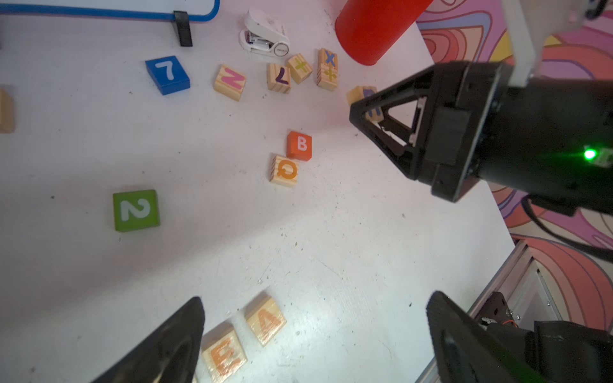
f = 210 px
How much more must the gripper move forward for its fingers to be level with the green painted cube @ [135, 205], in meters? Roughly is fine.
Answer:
~0.09 meters
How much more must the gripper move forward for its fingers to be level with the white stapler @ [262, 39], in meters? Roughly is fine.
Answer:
~0.28 meters
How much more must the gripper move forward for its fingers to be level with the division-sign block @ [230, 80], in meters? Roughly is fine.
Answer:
~0.22 meters
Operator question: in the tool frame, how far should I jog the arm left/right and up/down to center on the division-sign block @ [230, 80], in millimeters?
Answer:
Left: 89 millimeters / up: 80 millimeters
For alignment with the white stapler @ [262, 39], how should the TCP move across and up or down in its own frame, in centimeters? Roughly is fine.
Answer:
Left: 6 centimeters / up: 13 centimeters
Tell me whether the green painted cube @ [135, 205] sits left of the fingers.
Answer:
Yes
